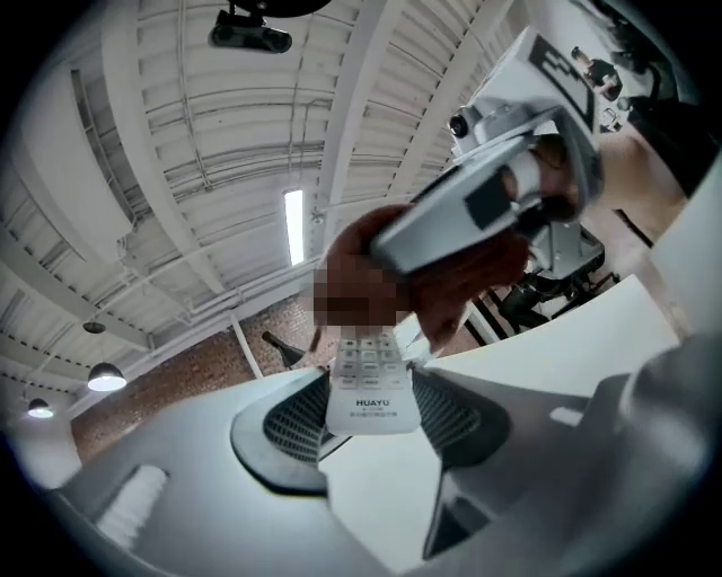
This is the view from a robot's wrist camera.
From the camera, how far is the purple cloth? No purple cloth in view
Hey, which is nearer the camera, the spot at pixel 213,233 or the spot at pixel 415,224? The spot at pixel 415,224
Can the camera see the remote control right now? Yes
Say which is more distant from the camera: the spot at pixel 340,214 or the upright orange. Not found
